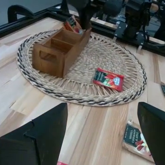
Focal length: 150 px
**Question:** You're trying to reach the tray at [55, 52]. Move left or right?
**Answer:** left

**Question:** camera view, up or down, to get the fingers pointed at the tray at [55, 52]
**Answer:** up

